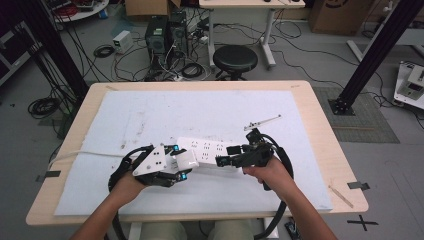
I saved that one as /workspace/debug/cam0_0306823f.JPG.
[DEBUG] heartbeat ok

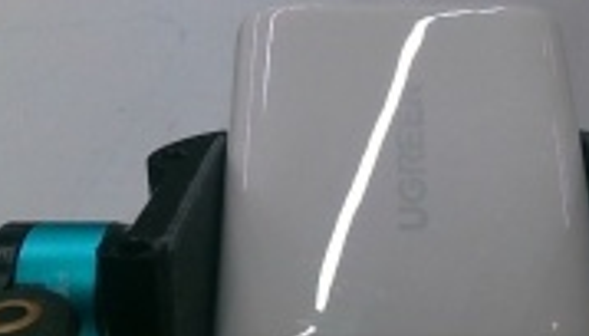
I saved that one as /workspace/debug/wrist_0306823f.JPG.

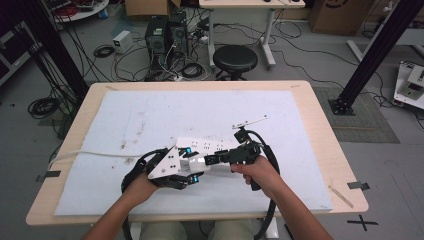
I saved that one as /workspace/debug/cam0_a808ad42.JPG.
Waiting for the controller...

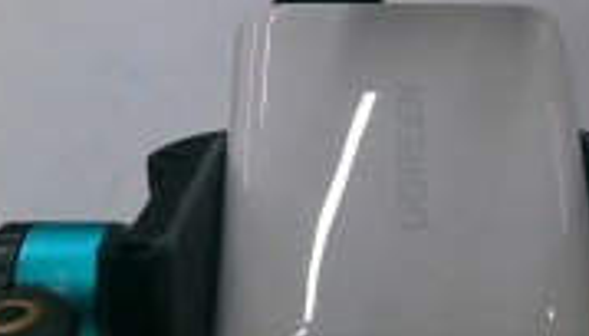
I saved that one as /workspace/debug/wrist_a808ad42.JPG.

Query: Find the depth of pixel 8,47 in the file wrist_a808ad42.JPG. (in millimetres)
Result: 453 mm.
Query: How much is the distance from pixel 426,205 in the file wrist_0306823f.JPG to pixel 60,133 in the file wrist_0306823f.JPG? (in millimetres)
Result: 318 mm.
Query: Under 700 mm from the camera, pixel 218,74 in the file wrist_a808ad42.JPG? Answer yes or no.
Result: Yes.
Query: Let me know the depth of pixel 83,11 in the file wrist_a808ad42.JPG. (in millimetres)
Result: 449 mm.
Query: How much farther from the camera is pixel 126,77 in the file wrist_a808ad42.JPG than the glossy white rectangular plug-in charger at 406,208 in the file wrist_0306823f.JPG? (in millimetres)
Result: 291 mm.
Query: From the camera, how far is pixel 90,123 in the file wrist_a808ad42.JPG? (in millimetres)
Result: 364 mm.
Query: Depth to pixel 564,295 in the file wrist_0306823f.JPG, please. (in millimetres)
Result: 84 mm.
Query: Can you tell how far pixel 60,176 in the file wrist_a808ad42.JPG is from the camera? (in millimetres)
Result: 343 mm.
